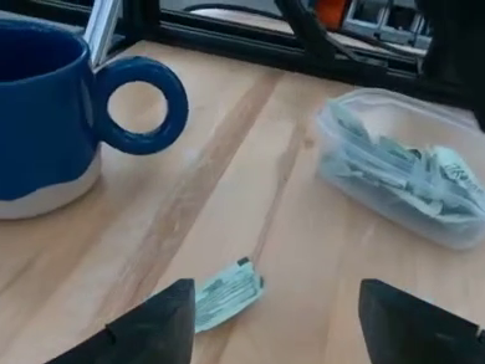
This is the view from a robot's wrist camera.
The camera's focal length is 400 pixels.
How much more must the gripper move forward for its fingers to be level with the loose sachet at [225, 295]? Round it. 0.09 m
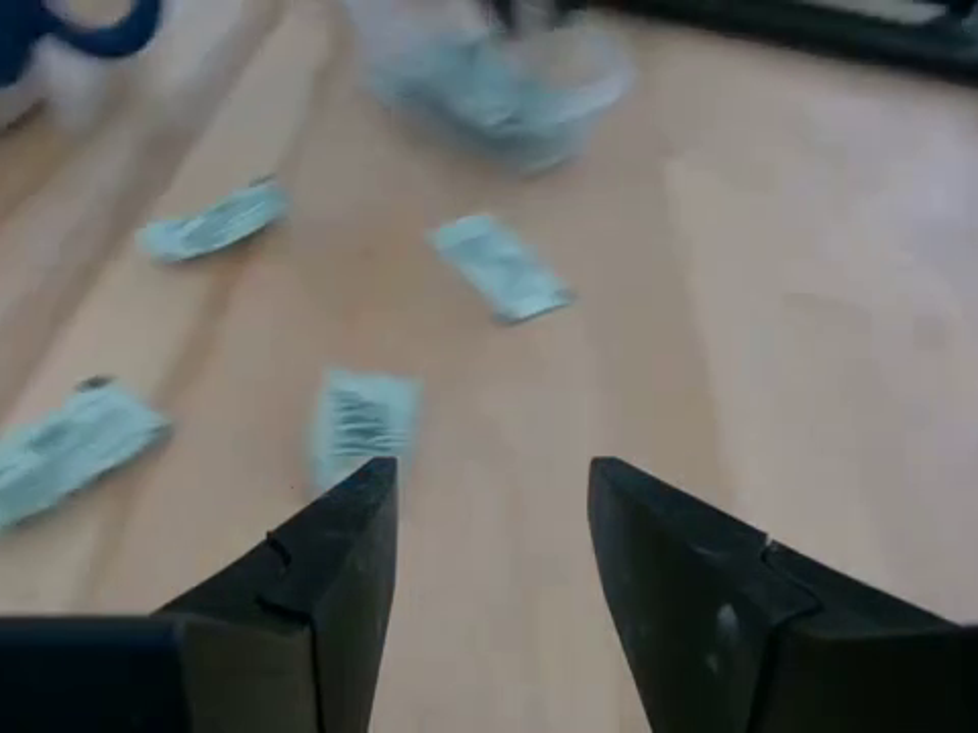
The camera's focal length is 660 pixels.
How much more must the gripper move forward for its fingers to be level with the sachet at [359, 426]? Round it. 0.09 m
